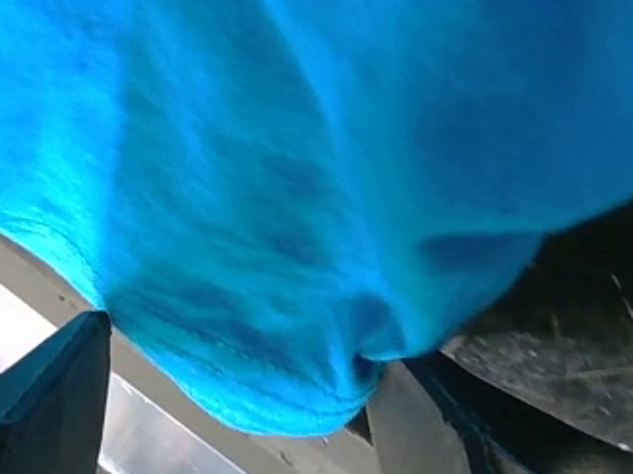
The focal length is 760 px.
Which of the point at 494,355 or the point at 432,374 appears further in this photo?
the point at 494,355

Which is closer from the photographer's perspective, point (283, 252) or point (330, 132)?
point (330, 132)

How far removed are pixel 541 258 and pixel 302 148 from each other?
0.04 metres

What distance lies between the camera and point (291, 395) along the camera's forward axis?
0.14 meters

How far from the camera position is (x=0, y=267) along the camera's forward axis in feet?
1.02

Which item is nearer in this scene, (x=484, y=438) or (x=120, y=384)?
(x=484, y=438)

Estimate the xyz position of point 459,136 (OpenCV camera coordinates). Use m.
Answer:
(0.014, -0.010, 0.077)

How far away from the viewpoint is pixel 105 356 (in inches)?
5.47

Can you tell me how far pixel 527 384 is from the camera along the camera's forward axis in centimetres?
13.6

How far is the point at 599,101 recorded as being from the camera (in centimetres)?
7.1

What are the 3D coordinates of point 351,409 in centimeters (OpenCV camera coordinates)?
(0.6, 3.1, 13.8)

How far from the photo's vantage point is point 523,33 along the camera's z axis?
6.8 cm

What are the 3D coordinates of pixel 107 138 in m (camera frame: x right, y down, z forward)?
(-0.030, -0.014, 0.105)

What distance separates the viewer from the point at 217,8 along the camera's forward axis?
84mm

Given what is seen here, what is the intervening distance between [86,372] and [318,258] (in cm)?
4.5

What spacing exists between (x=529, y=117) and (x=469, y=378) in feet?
0.15

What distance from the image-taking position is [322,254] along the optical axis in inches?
4.22

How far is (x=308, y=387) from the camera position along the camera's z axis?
0.13 meters

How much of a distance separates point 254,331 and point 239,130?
0.143 feet

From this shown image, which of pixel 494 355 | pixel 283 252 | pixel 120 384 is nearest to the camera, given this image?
pixel 283 252

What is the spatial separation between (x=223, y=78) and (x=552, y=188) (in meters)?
0.04

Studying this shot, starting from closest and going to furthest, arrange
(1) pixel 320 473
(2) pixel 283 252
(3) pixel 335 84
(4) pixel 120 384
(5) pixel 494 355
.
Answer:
(3) pixel 335 84, (2) pixel 283 252, (5) pixel 494 355, (1) pixel 320 473, (4) pixel 120 384

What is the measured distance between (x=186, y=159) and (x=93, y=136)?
1.5 centimetres
